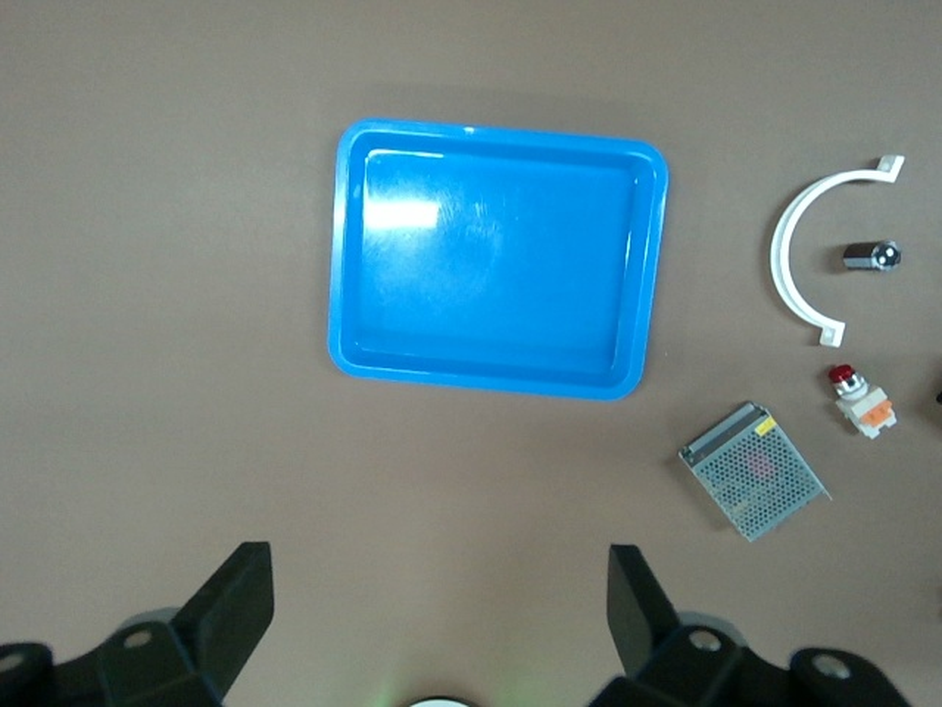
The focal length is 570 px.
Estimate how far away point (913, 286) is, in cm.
60.7
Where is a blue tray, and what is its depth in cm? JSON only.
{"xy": [495, 261], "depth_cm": 61.5}
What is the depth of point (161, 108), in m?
0.60
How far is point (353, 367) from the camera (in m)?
0.61
